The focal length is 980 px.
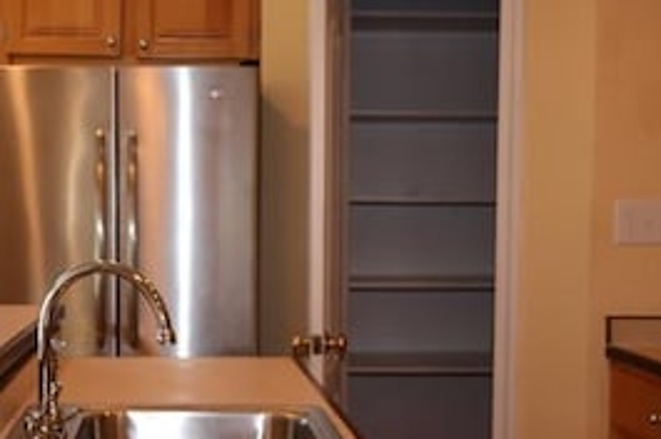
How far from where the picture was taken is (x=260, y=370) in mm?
2146

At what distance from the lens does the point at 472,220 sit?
4117mm

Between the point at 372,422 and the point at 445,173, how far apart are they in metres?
1.05

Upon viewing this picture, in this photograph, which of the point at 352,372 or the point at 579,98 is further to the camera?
the point at 352,372

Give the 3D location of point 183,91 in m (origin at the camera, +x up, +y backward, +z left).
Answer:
(0.40, -3.02, 0.46)

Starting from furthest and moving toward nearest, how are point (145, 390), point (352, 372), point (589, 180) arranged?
point (352, 372), point (589, 180), point (145, 390)

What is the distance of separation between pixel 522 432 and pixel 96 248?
1363 mm

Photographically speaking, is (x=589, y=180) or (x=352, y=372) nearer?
(x=589, y=180)

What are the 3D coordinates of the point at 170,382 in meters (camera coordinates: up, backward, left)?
(-0.33, -1.94, 0.32)

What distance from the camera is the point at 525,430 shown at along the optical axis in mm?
2800

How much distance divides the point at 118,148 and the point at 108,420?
4.83ft

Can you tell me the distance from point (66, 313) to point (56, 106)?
645mm

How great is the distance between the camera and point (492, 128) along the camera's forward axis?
161 inches

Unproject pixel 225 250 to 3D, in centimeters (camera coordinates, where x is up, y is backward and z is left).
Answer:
(-10, -305, 33)

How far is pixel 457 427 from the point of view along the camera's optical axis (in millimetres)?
4038

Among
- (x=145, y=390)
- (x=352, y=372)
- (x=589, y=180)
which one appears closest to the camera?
(x=145, y=390)

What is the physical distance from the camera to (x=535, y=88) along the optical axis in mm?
2792

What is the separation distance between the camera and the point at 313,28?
2.40m

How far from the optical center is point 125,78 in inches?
117

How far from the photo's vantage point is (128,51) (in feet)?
11.4

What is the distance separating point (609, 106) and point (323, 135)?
815 mm

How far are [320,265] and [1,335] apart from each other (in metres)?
0.96
